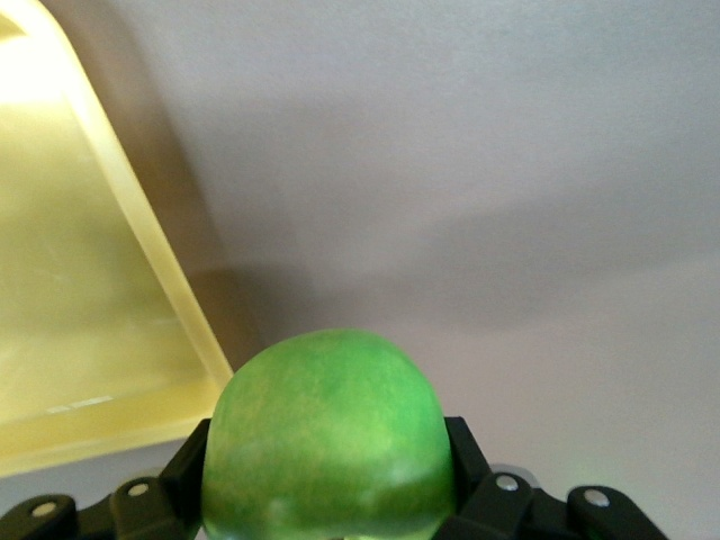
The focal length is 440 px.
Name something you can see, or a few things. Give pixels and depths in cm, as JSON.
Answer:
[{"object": "apple", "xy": [325, 433], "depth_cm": 11.0}]

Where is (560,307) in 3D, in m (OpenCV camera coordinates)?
(0.130, 0.024, 0.285)

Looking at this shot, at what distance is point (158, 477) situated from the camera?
114 millimetres

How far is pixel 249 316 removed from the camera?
282mm

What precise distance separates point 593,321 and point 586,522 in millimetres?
227

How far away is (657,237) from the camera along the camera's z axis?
26.4 centimetres

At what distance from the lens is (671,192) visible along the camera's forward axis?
252mm

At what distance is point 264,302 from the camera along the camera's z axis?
27.8 centimetres

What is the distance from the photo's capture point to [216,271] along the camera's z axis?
267 mm

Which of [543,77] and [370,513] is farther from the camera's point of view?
[543,77]

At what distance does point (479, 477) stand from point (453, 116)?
18.0 cm

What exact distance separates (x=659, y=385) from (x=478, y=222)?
0.650 feet

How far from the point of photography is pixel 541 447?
0.345 metres

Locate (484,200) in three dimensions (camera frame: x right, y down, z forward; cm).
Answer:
(7.0, -4.1, 25.1)

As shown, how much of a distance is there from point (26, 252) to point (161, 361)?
0.337 ft

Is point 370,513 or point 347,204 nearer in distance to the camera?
point 370,513

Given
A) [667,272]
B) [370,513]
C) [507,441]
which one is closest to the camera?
[370,513]

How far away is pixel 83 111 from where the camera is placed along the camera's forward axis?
0.195 metres
